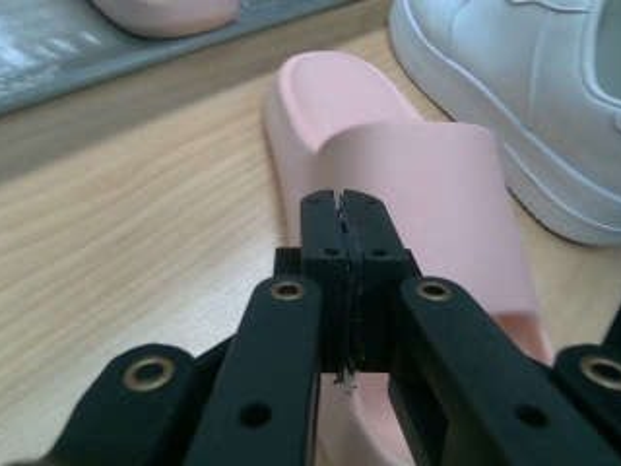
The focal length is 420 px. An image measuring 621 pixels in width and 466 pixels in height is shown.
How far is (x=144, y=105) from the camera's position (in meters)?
0.25

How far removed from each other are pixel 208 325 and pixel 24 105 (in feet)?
0.54

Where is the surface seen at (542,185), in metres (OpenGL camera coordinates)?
(0.136, 0.028, -0.245)

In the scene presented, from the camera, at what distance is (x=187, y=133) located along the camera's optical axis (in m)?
0.24

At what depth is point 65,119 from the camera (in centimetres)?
23.0

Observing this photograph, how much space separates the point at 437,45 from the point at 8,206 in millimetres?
279

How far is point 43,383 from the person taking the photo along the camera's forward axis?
0.15m

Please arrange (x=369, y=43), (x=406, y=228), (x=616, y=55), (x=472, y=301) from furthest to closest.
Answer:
1. (x=369, y=43)
2. (x=616, y=55)
3. (x=406, y=228)
4. (x=472, y=301)

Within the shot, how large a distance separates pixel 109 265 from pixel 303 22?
0.26 metres

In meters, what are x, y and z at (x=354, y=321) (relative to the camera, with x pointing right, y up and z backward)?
(0.009, -0.018, -0.084)

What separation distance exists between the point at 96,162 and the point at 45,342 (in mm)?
97

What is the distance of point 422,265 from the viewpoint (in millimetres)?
133

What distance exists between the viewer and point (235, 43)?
0.31 meters

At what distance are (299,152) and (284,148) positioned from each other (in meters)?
0.02

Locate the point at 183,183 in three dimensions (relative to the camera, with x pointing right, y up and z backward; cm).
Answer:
(-6.6, 2.6, -22.0)

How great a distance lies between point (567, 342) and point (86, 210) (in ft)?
0.80

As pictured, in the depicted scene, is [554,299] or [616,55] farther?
[616,55]

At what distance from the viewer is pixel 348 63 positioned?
268 millimetres

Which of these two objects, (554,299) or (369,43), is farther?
(369,43)

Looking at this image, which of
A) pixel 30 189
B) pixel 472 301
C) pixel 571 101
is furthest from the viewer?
pixel 571 101

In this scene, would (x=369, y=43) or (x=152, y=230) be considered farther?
(x=369, y=43)

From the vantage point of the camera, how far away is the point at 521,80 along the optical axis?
245mm

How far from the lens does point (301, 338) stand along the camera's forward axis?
6.4 centimetres
